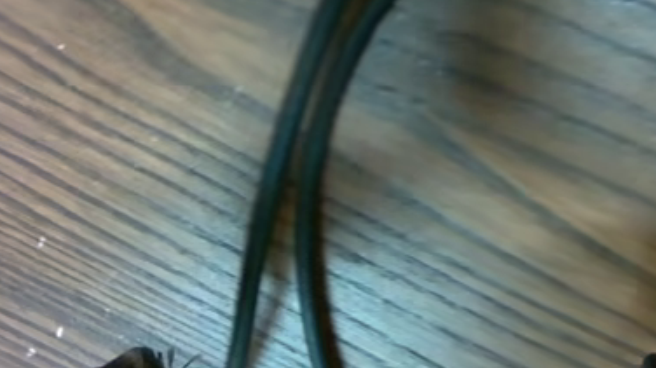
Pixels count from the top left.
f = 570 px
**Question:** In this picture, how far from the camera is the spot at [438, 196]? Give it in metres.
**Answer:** 0.102

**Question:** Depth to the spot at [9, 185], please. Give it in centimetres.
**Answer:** 12.5

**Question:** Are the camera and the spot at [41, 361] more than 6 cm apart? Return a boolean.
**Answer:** True

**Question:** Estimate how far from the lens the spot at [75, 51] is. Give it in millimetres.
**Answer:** 110

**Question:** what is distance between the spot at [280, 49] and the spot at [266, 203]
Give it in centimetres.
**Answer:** 2.9

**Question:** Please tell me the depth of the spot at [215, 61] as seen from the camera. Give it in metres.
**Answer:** 0.104

